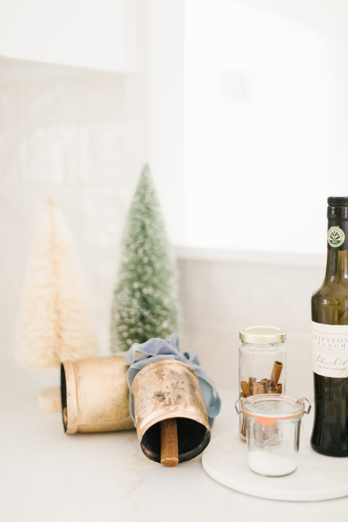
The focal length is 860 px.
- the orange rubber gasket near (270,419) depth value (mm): 966
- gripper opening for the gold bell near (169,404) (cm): 8
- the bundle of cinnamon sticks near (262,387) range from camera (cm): 107
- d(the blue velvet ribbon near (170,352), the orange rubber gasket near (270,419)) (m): 0.21
